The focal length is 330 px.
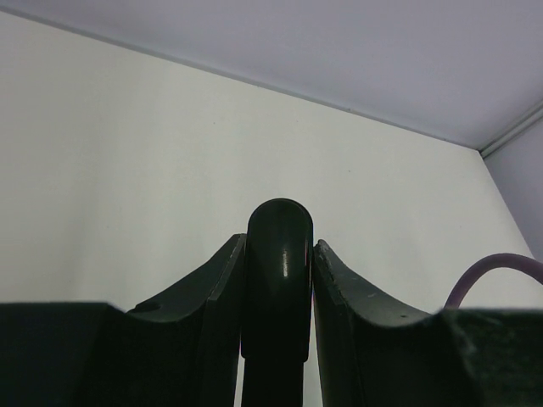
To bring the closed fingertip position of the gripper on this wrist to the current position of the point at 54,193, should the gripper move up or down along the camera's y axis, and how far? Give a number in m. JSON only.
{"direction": "up", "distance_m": 0.031}

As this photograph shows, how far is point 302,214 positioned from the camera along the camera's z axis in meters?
0.131

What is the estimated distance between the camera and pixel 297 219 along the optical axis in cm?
12.9

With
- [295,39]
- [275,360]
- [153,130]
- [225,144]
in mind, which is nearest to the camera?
[275,360]

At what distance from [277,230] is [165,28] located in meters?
0.548

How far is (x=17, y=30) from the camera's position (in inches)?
18.54

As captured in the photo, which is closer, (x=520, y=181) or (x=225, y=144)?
(x=225, y=144)

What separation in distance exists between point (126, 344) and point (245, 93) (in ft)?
1.960

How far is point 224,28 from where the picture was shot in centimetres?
55.4

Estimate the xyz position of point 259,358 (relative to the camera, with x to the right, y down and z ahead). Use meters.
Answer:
(-0.006, 0.054, 0.115)

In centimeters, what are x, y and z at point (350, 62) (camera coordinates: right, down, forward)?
(14.3, -27.1, 63.1)

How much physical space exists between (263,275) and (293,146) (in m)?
0.472

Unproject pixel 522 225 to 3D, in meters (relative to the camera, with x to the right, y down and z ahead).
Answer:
(0.570, 0.049, 0.758)

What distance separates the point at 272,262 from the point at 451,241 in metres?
0.591

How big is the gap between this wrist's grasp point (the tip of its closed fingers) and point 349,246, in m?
0.375

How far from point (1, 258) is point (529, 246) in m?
0.922

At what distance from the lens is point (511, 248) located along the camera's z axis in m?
0.676

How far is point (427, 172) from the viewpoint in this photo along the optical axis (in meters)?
0.698

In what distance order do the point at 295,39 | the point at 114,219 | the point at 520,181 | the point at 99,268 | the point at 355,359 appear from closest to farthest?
the point at 355,359, the point at 99,268, the point at 114,219, the point at 295,39, the point at 520,181

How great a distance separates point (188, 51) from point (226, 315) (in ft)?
1.935

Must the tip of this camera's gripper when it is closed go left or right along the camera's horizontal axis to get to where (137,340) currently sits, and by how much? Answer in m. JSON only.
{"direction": "left", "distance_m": 0.020}

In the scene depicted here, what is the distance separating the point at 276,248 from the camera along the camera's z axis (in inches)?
4.77

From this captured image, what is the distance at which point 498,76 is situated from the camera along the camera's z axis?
0.689 m

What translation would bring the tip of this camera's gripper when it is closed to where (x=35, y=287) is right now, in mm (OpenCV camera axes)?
(-234, 61, 168)

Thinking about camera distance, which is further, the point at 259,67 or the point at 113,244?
the point at 259,67

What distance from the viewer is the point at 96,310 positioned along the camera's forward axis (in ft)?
0.118

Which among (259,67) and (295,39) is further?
(259,67)
